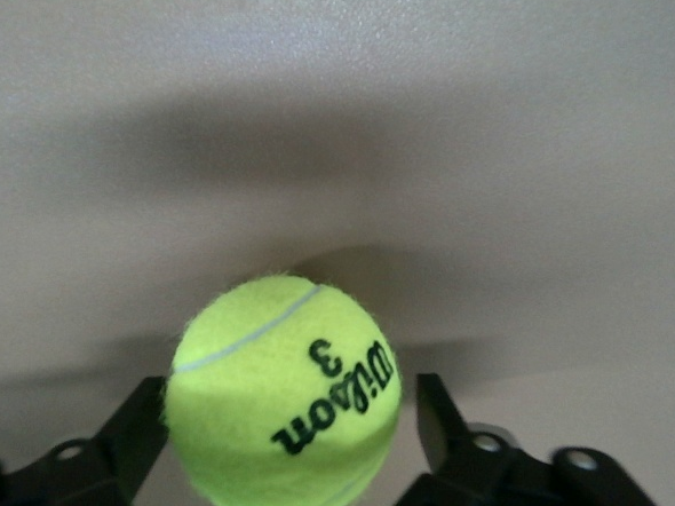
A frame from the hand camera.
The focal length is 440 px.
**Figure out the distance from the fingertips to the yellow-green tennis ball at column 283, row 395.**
5.4 cm

